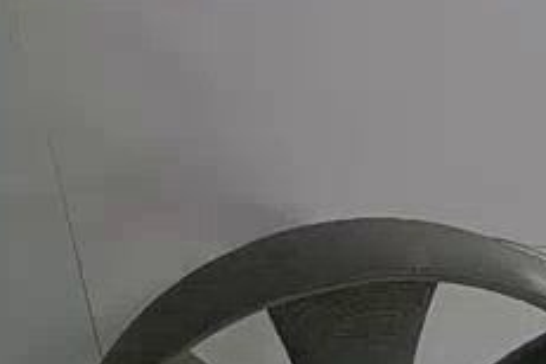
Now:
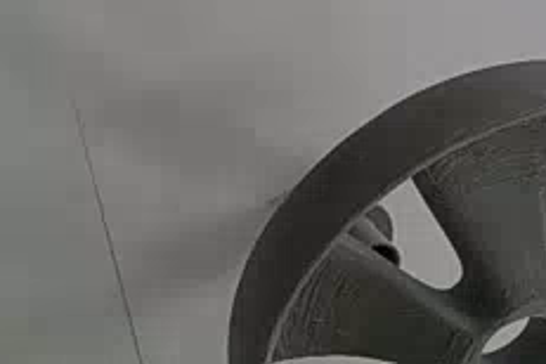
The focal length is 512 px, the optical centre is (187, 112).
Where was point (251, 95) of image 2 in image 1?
[221, 145]
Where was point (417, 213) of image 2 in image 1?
hidden
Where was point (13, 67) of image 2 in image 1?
out of view
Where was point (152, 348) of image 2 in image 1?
out of view
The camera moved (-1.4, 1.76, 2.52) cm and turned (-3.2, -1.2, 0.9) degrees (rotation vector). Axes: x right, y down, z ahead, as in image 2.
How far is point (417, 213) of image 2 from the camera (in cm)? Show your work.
Same point in image 1: hidden, so can't triangulate
Estimated depth ≈ 48.9 cm
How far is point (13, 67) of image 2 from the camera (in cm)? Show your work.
Same point in image 1: out of view, so can't triangulate
Estimated depth ≈ 41.6 cm
